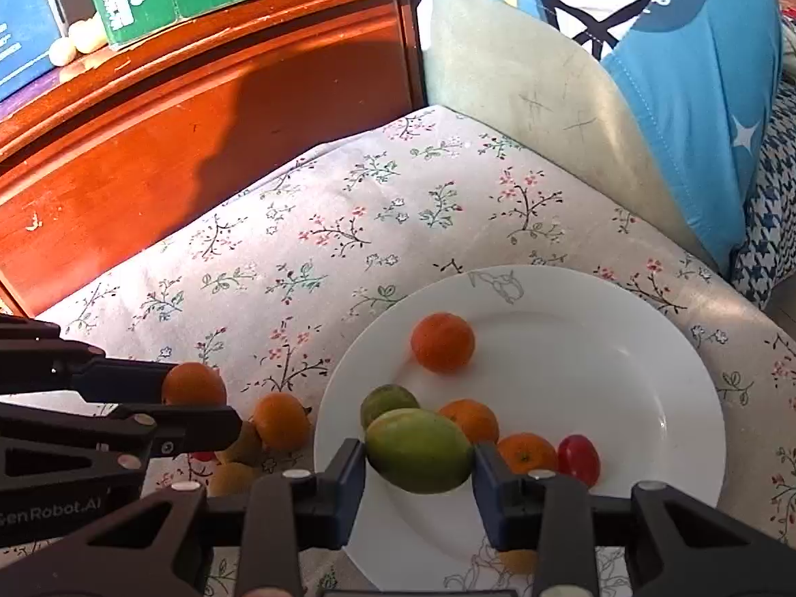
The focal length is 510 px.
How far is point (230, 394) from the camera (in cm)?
28.9
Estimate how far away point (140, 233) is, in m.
0.392
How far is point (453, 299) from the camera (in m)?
0.290
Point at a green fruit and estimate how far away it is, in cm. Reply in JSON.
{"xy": [420, 449], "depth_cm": 13.6}
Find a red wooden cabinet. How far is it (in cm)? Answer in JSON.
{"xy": [151, 127], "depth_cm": 34.2}
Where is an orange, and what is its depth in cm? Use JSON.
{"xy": [193, 384], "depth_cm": 18.4}
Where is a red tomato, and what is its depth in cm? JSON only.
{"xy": [580, 458], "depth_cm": 21.1}
